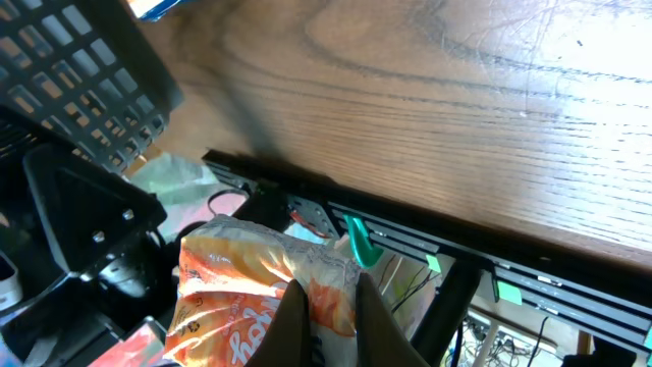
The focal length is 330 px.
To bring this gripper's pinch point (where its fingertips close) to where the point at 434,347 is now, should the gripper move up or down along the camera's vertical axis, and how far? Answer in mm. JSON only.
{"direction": "down", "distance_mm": 86}

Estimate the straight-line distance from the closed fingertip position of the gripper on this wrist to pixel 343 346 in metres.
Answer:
0.019

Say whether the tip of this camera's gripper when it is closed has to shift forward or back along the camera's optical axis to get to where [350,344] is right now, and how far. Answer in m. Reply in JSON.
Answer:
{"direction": "back", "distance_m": 0.017}

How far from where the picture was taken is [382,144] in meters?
0.258

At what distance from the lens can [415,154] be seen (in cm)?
24.3

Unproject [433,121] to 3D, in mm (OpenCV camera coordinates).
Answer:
(70, -38, 210)

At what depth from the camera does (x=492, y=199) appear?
225mm

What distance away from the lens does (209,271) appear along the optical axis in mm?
95

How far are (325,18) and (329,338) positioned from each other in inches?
7.41

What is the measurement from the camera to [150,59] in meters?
0.403

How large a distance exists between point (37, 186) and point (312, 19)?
18.6 centimetres

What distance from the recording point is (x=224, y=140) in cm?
48.0

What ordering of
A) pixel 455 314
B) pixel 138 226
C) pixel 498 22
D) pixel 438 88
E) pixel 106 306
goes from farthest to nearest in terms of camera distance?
1. pixel 106 306
2. pixel 455 314
3. pixel 138 226
4. pixel 438 88
5. pixel 498 22

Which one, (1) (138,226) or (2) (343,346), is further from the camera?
(1) (138,226)

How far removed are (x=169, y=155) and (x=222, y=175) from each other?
1.300 ft

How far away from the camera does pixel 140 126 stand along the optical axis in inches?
16.20

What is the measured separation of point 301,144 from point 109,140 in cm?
23.4

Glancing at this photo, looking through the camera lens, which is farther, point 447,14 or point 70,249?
point 70,249

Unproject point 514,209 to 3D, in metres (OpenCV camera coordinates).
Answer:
(0.128, 0.018, 0.219)

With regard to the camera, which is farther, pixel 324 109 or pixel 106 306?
pixel 106 306

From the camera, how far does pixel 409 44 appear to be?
181 mm

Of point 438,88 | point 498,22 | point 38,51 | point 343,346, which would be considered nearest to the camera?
point 343,346

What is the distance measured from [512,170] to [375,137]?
0.099 m

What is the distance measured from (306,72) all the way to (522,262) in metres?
0.210

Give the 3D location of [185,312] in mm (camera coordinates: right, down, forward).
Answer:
(-42, 40, 100)

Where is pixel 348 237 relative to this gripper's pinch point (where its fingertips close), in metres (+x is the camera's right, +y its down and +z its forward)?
(0.030, 0.028, 0.282)

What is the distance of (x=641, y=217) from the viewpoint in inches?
6.61
